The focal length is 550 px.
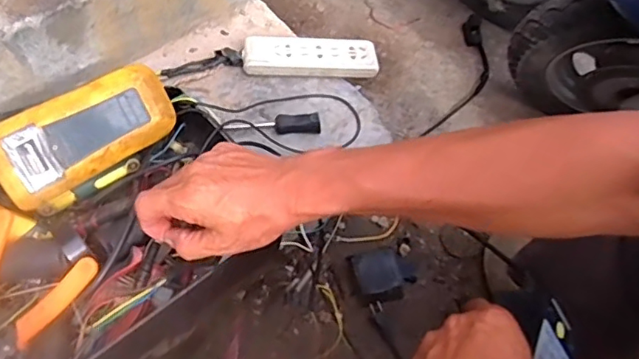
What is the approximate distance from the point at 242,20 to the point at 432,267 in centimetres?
48.7

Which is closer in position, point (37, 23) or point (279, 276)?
point (37, 23)

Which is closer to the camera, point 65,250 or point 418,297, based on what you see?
point 65,250

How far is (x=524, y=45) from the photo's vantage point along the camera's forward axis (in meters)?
0.91

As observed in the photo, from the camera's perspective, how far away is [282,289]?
0.83 metres

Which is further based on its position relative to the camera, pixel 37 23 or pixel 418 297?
pixel 418 297

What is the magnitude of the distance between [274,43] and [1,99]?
34.3cm

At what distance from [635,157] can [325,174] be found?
0.665 ft

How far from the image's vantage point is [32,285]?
497 millimetres

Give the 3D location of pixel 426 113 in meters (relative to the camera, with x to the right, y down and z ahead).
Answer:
(0.202, -0.128, 1.058)

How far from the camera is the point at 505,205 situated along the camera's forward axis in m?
0.40

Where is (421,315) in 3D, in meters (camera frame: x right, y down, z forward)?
(0.152, 0.203, 0.874)

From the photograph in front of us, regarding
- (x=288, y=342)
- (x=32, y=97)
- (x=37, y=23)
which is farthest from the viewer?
(x=288, y=342)

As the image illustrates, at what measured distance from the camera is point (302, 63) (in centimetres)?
71.9

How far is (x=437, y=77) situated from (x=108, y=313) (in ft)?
2.69

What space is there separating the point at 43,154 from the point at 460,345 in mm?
392

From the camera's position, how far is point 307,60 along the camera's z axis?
2.368 feet

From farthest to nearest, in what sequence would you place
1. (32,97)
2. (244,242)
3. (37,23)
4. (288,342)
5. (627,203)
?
(288,342), (32,97), (37,23), (244,242), (627,203)

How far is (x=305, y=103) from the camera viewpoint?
0.71m

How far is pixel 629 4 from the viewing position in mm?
676

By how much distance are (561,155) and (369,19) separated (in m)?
0.85

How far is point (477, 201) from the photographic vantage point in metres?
0.40

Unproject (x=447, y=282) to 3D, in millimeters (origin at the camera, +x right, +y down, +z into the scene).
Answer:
(198, 158, 901)
